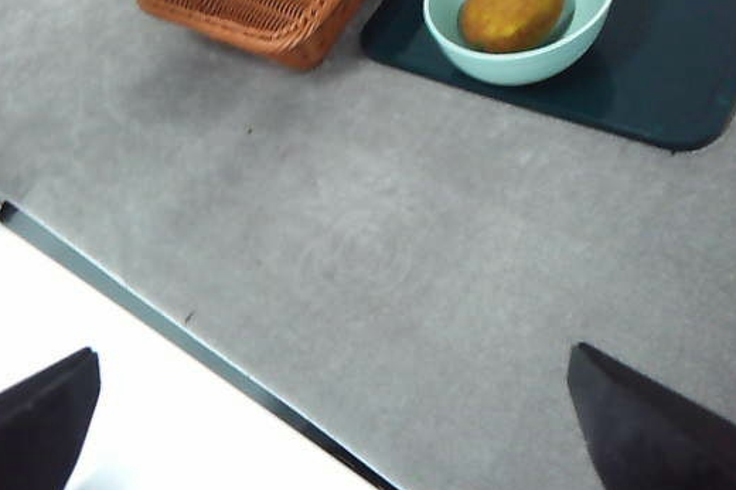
TCP move to the dark teal plate at (667, 71) (L/R, U/D, F/B) (millimeters; count right and down and forward as positive)	216, -6, 316
